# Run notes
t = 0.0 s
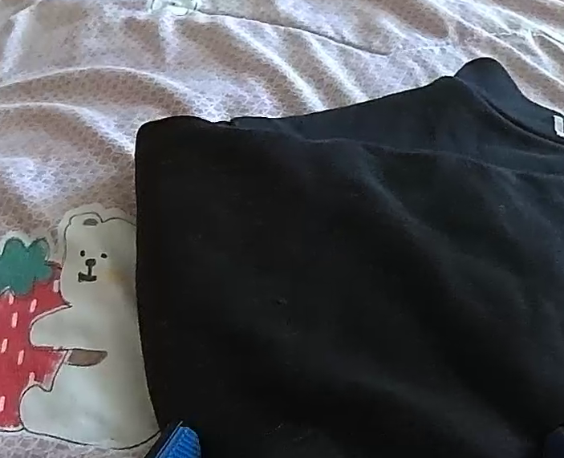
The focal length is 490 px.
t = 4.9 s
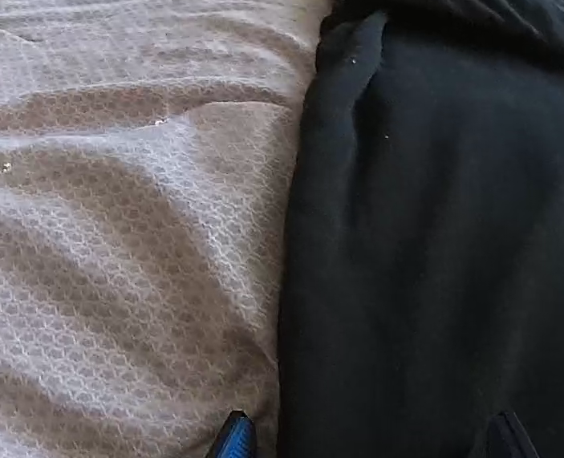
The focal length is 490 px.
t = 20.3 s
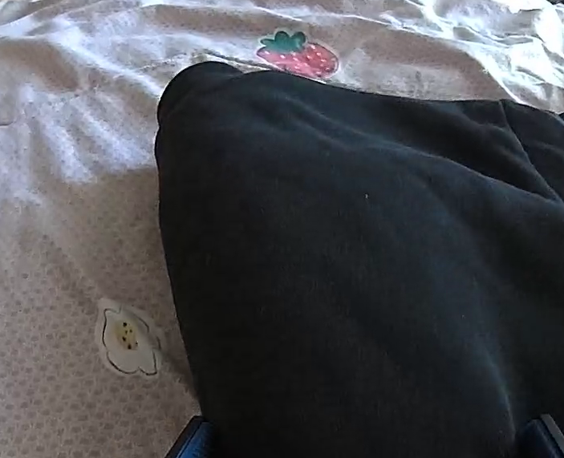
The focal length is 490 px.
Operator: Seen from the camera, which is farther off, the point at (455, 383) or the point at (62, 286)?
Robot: point at (62, 286)
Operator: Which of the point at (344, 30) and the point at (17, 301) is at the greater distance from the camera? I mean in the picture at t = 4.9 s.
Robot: point at (344, 30)
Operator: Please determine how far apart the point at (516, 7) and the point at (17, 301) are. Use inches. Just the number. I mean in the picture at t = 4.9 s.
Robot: 10.5
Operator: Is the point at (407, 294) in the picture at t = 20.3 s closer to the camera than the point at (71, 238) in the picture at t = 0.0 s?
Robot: Yes.
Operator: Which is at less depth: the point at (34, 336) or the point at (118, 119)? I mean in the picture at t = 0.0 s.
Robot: point at (34, 336)
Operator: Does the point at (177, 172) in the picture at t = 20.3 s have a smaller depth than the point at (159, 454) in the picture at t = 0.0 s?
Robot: No.
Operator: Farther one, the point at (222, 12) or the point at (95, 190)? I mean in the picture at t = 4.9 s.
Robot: point at (222, 12)
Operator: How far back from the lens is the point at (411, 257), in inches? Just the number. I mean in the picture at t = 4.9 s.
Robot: 5.4
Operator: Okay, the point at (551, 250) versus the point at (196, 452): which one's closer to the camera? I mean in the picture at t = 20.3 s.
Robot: point at (196, 452)
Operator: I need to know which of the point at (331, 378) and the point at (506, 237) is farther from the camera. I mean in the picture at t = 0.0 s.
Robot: point at (506, 237)
